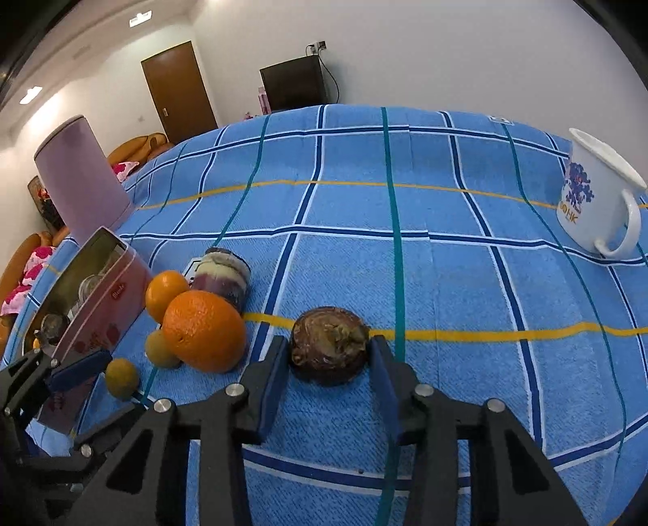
distance camera the dark brown fruit located at (x=329, y=349)
I need it in centimeters.
Answer:
The image puts the dark brown fruit located at (x=329, y=349) at a depth of 10.8 centimeters.
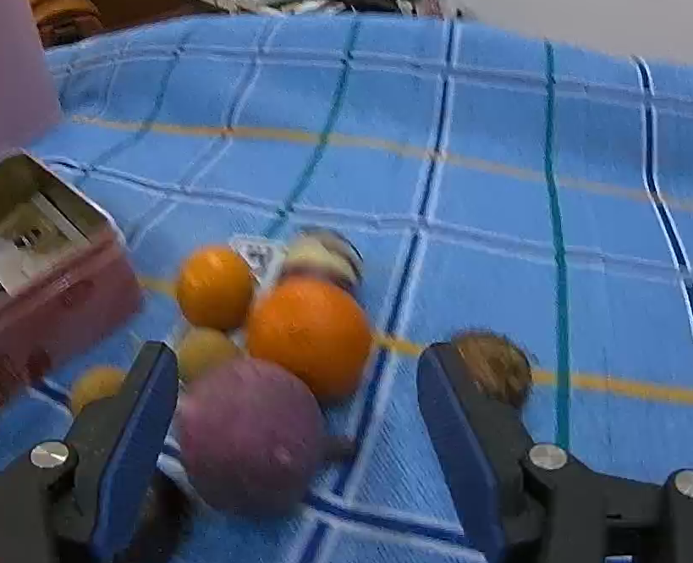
distance camera the yellow-green fruit located at (x=203, y=352)
I need it in centimeters.
Answer:
The image puts the yellow-green fruit located at (x=203, y=352) at a depth of 19.6 centimeters.
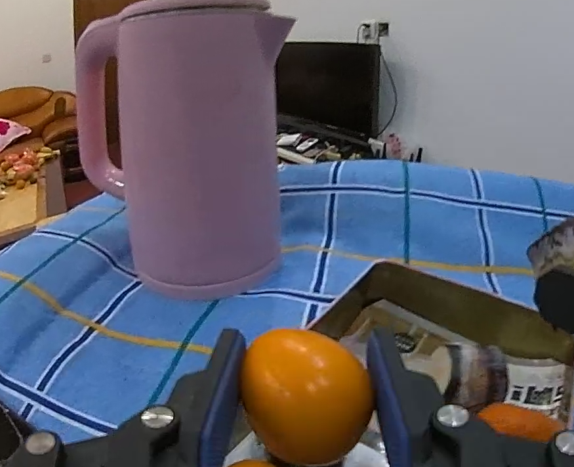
distance camera the blue plaid tablecloth located at (x=55, y=316)
I need it in centimeters.
Answer:
The image puts the blue plaid tablecloth located at (x=55, y=316) at a depth of 26.4 centimeters.
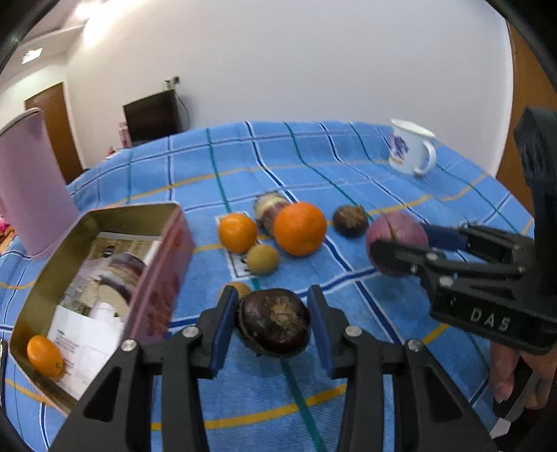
distance camera the blue checked cloth located at (x=313, y=167)
I need it in centimeters.
Answer:
The image puts the blue checked cloth located at (x=313, y=167) at a depth of 34.4 centimeters.
